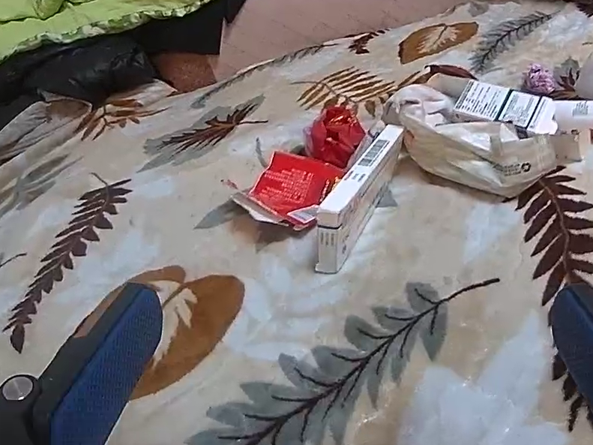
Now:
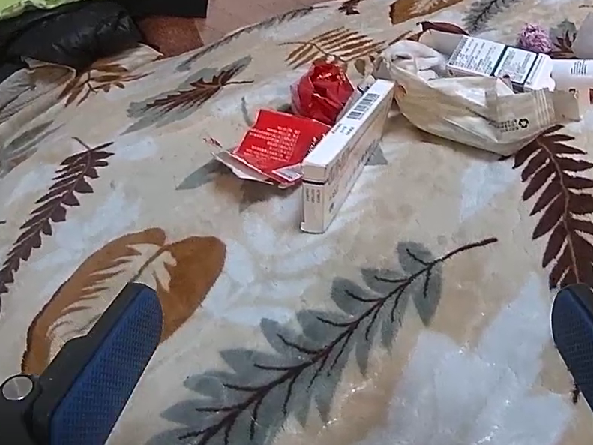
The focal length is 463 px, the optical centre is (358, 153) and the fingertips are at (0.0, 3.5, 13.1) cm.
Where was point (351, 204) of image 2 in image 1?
[363, 245]
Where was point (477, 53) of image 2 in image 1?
[482, 97]
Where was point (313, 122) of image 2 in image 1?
[326, 165]
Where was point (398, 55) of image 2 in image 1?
[407, 100]
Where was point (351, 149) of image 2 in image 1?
[363, 194]
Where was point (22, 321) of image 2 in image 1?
[46, 352]
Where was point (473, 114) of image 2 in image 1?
[478, 158]
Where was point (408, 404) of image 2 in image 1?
[415, 432]
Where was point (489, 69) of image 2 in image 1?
[494, 113]
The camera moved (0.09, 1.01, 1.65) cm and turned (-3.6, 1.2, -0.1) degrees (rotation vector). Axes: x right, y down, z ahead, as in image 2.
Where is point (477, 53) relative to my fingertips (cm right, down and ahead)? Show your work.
Same point in image 1: (482, 97)
Lens distortion: too large to triangulate
Estimated depth ≈ 34.7 cm
Right of the camera ≈ 9.3 cm
Down from the camera ≈ -7.8 cm
Offset = (right, down, depth) - fingertips = (9.3, -7.8, 34.7) - (0.0, 3.5, 13.1) = (9.3, -11.3, 21.6) cm
If I closed now, would that point be between the fingertips? no
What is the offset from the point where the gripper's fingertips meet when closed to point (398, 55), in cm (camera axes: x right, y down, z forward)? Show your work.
Same point in image 1: (407, 100)
Lens distortion: too large to triangulate
Estimated depth ≈ 35.5 cm
Right of the camera = (x - centre x) * depth / focal length = (398 - 358) * 35.5 / 463 = 3.1 cm
Down from the camera = (y - centre y) * depth / focal length = (55 - 153) * 35.5 / 463 = -7.5 cm
Offset = (right, down, depth) - fingertips = (3.1, -7.5, 35.5) - (0.0, 3.5, 13.1) = (3.1, -11.0, 22.4) cm
If I closed now, would that point be between the fingertips? no
